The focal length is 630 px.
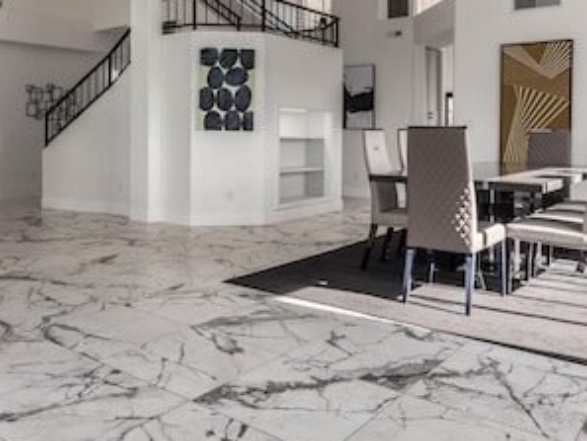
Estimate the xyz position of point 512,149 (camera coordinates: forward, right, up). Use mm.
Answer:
(7478, 2526, 850)

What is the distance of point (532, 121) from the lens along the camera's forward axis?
24.0 feet

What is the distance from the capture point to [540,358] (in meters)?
3.06

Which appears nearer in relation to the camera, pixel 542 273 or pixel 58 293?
pixel 58 293

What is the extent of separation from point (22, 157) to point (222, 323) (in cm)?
756

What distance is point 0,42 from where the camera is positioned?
355 inches

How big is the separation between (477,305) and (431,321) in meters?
0.49

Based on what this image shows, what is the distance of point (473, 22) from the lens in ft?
25.0

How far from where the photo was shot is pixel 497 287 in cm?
441

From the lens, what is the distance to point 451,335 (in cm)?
338

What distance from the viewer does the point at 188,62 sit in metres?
6.80

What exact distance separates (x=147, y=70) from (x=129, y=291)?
139 inches

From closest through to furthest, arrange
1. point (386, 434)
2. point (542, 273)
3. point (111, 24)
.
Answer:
1. point (386, 434)
2. point (542, 273)
3. point (111, 24)

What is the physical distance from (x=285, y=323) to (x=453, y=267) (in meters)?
2.05

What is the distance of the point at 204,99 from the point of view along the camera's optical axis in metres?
6.82

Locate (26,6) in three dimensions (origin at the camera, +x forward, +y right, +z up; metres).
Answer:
(9.16, -4.10, 3.27)

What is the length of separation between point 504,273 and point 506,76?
406 centimetres

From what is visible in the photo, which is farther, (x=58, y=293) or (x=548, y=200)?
(x=548, y=200)

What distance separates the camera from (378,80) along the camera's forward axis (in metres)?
9.73

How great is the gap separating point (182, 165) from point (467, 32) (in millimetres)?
3827

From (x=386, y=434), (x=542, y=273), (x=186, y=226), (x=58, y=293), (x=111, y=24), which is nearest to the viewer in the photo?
(x=386, y=434)

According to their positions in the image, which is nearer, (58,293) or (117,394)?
(117,394)

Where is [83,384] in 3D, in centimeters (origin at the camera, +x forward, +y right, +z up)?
(256, -84, -64)
